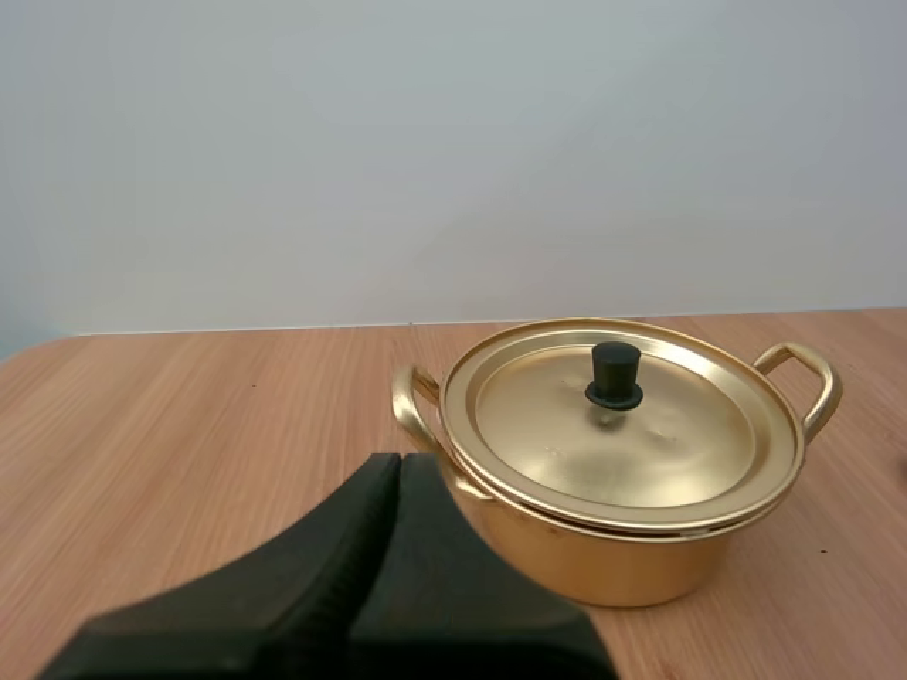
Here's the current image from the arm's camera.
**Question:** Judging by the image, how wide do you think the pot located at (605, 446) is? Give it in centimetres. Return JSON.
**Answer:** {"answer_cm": 15.7}

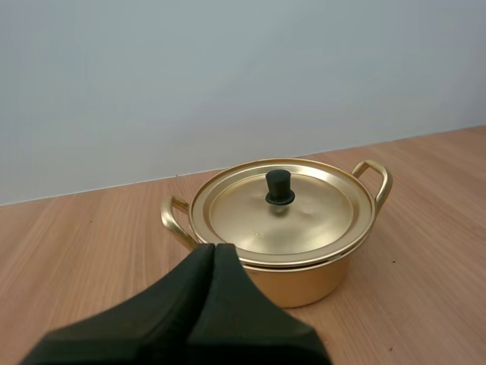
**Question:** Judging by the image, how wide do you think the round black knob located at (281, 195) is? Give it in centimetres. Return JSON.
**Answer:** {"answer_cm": 2.0}

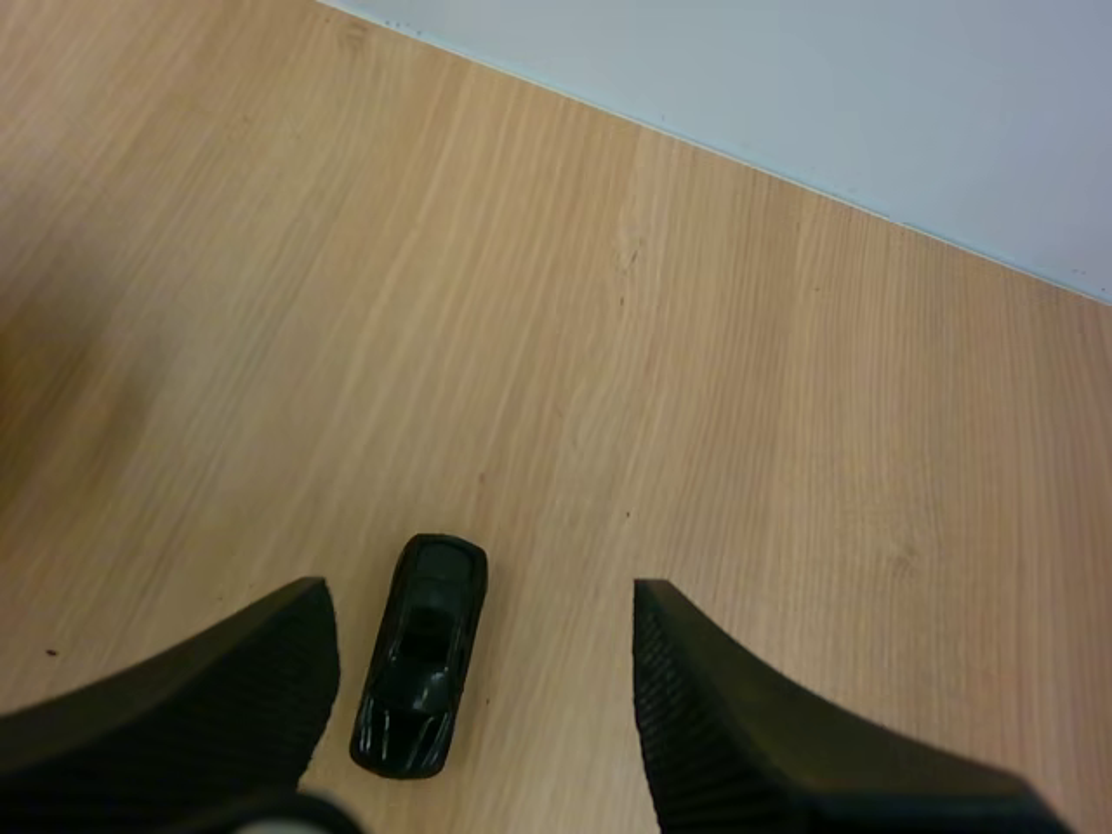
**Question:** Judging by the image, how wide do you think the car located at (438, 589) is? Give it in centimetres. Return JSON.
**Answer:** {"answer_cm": 2.7}

